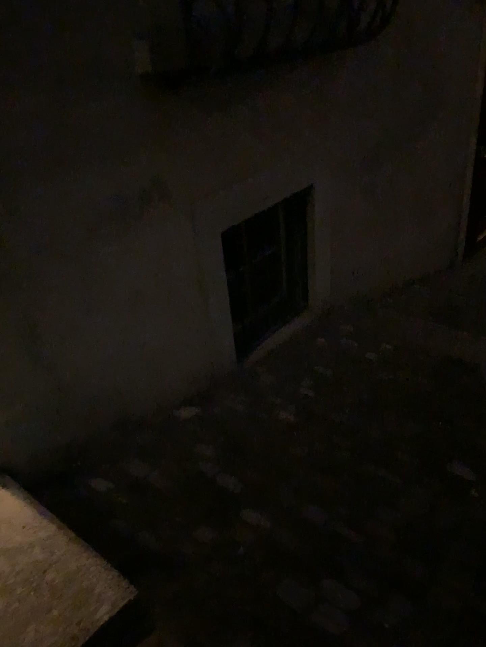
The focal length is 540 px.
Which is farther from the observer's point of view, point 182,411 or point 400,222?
point 400,222

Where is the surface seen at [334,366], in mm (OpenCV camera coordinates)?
(464, 252, 2697)

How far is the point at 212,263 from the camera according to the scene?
232 centimetres

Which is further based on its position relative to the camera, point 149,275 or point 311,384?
point 311,384

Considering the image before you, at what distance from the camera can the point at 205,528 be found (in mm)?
1646

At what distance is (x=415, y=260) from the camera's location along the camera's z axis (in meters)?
4.02

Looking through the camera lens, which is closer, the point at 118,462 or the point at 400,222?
the point at 118,462

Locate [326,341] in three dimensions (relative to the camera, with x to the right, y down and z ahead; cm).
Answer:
(47, 14, 296)

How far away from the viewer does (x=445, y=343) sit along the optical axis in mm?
2932

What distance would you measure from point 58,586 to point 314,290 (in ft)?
7.20

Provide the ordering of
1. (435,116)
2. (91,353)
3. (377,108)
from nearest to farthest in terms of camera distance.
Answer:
(91,353), (377,108), (435,116)

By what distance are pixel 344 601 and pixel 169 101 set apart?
1.67 metres

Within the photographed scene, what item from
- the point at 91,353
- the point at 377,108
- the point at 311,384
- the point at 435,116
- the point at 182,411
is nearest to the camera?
the point at 91,353

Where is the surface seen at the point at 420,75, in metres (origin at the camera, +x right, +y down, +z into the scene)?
(1.11, -1.50, 3.34)

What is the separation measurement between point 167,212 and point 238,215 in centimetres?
46

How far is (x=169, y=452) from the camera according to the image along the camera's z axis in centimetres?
201

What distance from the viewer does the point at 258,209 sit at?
8.25 ft

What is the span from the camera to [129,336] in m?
2.01

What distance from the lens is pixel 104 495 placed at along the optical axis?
177 cm

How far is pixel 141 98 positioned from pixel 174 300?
30.4 inches

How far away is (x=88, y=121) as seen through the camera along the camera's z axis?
1639 millimetres

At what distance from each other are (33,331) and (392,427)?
144cm

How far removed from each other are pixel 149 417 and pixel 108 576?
86cm
